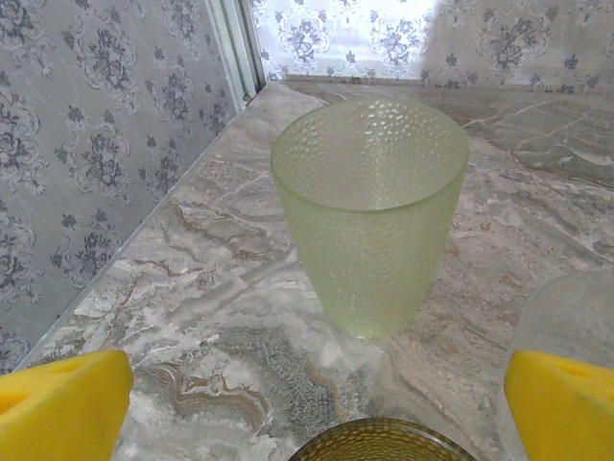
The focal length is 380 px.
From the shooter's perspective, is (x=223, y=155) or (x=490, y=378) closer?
(x=490, y=378)

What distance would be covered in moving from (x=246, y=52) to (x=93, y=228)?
11.22 inches

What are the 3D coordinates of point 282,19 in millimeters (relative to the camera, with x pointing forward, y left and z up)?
(447, 35, 252)

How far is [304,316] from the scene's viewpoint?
0.767ft

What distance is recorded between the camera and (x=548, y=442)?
77mm

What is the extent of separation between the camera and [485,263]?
9.57 inches

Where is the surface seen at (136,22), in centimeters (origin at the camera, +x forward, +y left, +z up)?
(33.9, 15.9, 19.0)

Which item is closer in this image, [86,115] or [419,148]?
[419,148]

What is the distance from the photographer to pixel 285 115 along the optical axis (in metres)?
0.404

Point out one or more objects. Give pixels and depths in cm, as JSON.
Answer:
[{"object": "frosted pale-green dimpled tumbler", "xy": [369, 221], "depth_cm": 12.9}]

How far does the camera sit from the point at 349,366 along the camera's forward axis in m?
0.208

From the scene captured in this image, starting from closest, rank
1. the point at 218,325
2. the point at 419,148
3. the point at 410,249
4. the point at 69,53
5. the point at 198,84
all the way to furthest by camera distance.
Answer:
the point at 410,249
the point at 419,148
the point at 218,325
the point at 69,53
the point at 198,84

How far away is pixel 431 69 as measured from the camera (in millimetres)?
429

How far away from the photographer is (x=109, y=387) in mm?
86

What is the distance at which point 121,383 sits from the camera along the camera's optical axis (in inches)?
3.57

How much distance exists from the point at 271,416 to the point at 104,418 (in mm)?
127

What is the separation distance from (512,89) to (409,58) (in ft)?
0.391

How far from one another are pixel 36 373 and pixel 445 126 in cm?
16.2
